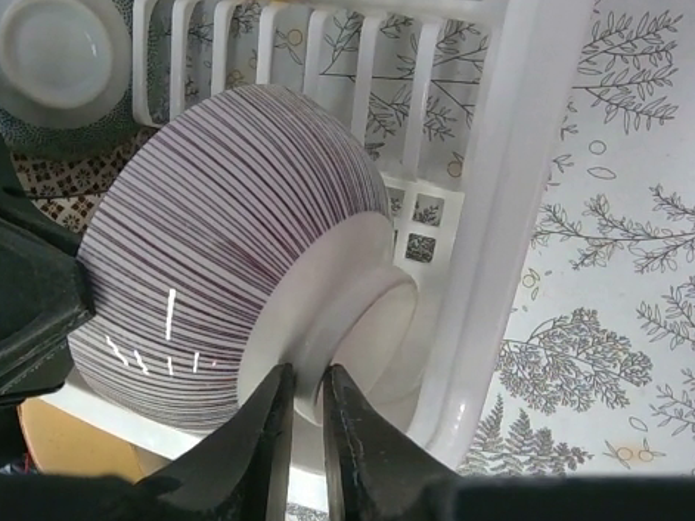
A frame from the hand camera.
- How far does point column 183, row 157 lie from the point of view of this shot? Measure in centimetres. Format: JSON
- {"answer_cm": 14.0}
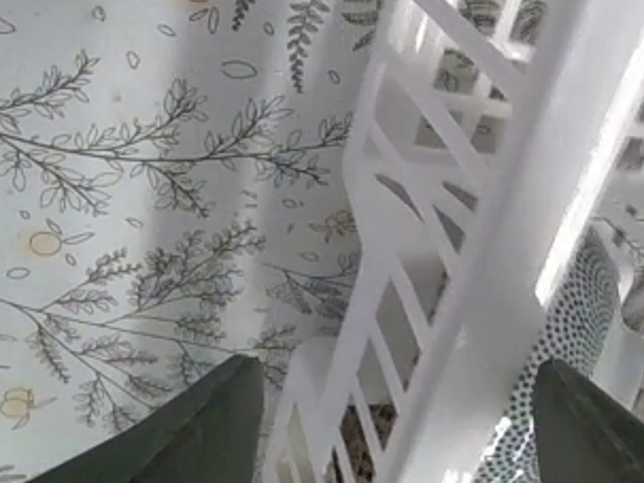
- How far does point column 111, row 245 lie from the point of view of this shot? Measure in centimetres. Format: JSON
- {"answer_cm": 28.0}
